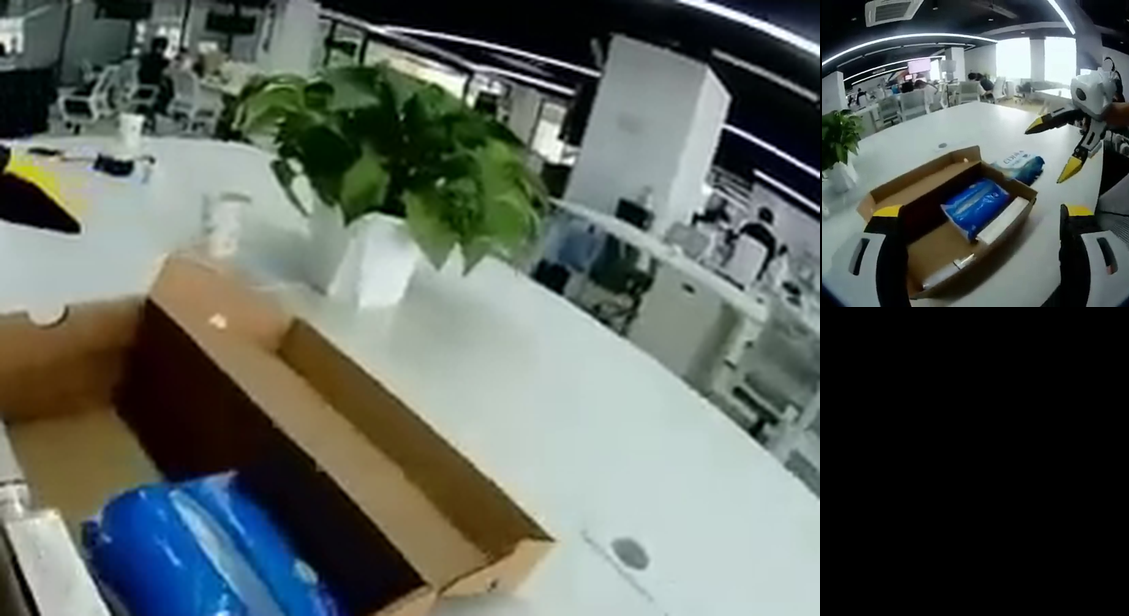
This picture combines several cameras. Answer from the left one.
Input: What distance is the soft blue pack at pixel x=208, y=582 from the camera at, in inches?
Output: Depth: 8.4 in.
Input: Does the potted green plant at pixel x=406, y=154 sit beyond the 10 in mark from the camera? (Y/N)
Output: Y.
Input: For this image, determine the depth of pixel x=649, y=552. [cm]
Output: Depth: 46.0 cm.
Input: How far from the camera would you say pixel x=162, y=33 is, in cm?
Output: 579.8 cm or so.
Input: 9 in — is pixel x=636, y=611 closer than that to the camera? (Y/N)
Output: N.
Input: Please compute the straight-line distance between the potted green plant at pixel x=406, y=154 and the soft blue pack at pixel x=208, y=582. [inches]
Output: About 20.3 in, straight-line.
